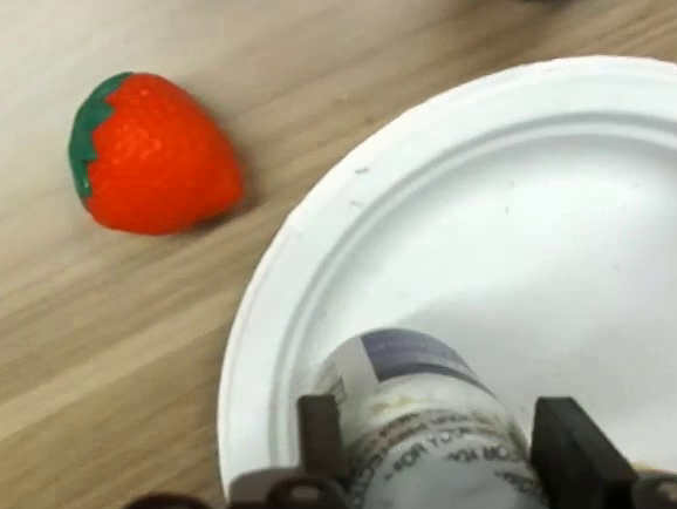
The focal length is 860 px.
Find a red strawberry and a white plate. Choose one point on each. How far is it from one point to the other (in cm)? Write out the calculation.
Red strawberry: pixel (165, 158), depth ≈ 23.0 cm
White plate: pixel (644, 282), depth ≈ 27.6 cm
Gap in the image plane ≈ 15.1 cm
Depth gap = 27.6 - 23.0 = 4.6 cm
Total distance = √(gap in the image plane² + depth gap²) = √(15.1² + 4.6²) = 15.8 cm
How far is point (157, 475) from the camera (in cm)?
29.4
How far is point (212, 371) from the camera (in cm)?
28.6
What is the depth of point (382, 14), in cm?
26.0
